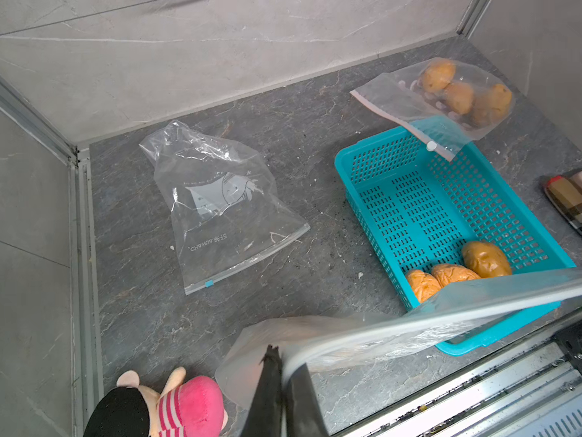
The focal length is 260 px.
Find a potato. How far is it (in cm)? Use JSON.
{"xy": [483, 255], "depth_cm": 45.1}
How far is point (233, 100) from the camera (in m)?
0.682
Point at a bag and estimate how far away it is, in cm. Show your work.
Position in the image: (233, 224)
Opposite edges: (177, 121), (250, 265)
Size in pixels = sqrt((250 - 177)**2 + (265 - 121)**2) = 161 px
Real size ~ 32.4 cm
Distance from the camera = focal length * real size / size in pixels = 260 * 32.4 / 161 = 52.3 cm
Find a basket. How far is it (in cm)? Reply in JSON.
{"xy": [427, 204], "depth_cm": 55.0}
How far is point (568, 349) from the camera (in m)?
0.430
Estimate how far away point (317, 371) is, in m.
0.431
